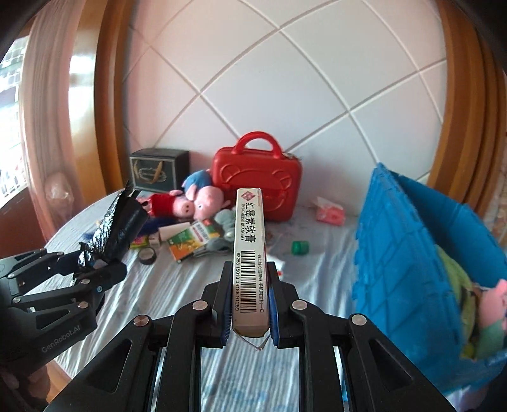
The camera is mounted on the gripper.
the long white ointment box physical width	18 millimeters.
spatial distance the long white ointment box at (249, 254) to the blue crate at (409, 241)	223 millimeters.
the blue crate depth	189 millimeters.
